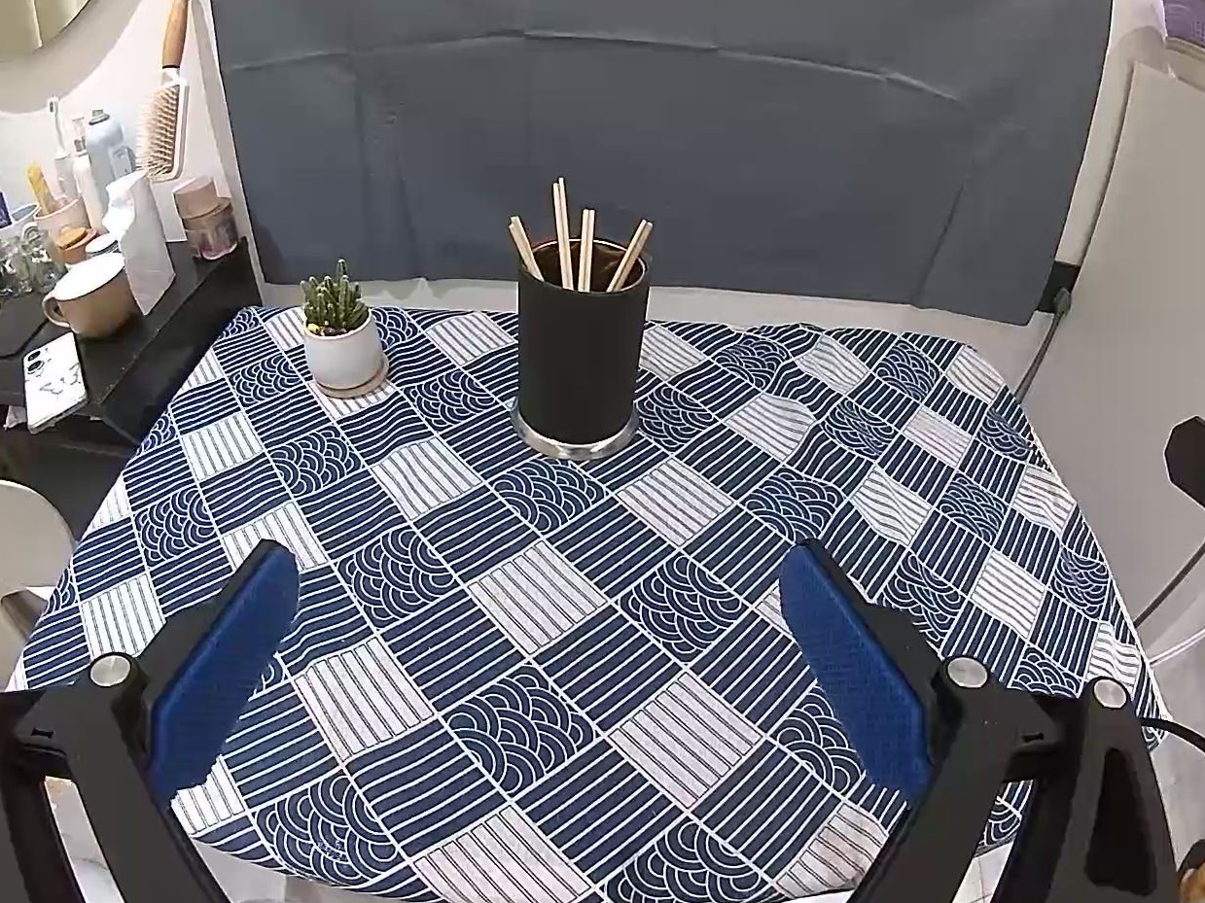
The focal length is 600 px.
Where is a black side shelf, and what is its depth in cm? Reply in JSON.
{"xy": [51, 329], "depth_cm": 55.5}
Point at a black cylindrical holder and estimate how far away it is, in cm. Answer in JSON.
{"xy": [582, 363], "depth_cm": 46.2}
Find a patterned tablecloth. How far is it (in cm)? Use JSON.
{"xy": [538, 620], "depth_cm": 38.8}
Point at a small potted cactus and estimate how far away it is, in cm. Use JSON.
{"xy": [340, 333], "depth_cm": 54.7}
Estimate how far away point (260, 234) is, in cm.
71.8
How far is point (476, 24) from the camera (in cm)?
54.7
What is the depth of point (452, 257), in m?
0.725
